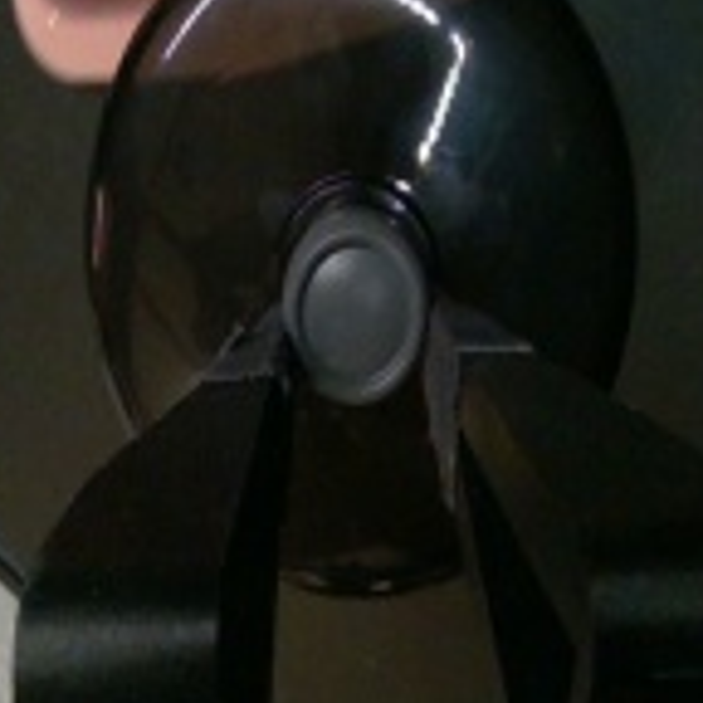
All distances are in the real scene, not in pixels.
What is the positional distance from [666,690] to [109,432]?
23.2 centimetres

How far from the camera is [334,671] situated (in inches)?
11.40

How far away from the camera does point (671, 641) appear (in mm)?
75

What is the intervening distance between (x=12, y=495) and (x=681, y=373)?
0.784ft

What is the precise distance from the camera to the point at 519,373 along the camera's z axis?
0.356 feet

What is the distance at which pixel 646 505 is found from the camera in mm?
81

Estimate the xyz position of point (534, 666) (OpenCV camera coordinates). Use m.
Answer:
(0.025, 0.032, 0.110)

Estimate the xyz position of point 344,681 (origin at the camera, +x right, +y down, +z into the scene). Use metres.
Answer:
(-0.003, 0.090, 0.290)

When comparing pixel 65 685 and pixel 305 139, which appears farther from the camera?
pixel 305 139

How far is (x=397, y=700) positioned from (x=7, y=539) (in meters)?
0.157

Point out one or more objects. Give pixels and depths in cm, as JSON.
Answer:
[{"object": "dark glossy knobbed disc", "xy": [329, 119], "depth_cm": 13.7}]

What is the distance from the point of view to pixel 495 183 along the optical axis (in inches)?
5.47

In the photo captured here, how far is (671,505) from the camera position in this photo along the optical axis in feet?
0.265

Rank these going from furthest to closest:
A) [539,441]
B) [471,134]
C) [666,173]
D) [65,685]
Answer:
[666,173] → [471,134] → [539,441] → [65,685]

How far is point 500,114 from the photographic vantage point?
0.447 ft

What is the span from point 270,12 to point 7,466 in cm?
21.1

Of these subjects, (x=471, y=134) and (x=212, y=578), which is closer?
(x=212, y=578)

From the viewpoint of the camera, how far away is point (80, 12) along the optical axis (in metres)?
0.221
